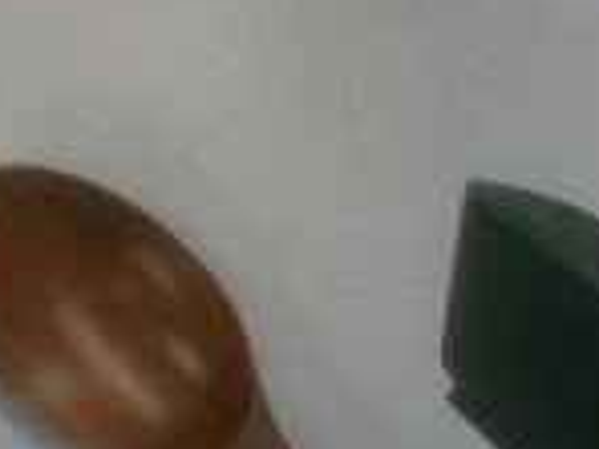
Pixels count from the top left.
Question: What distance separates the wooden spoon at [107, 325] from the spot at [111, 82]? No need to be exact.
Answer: ~5 centimeters.

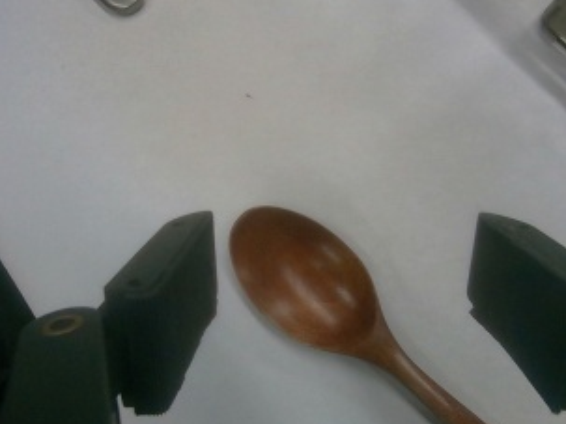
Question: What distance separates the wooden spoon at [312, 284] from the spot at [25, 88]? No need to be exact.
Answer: ~17 centimeters.

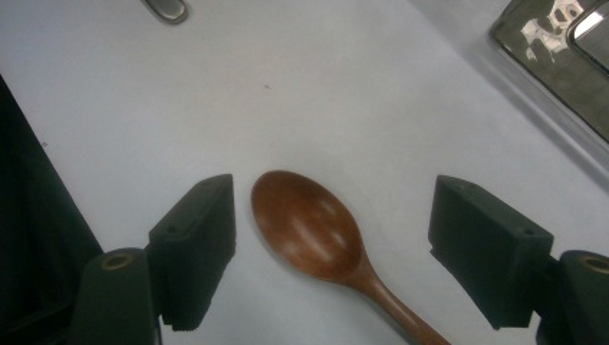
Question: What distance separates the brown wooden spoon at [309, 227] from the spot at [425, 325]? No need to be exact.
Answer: ~7 centimeters.

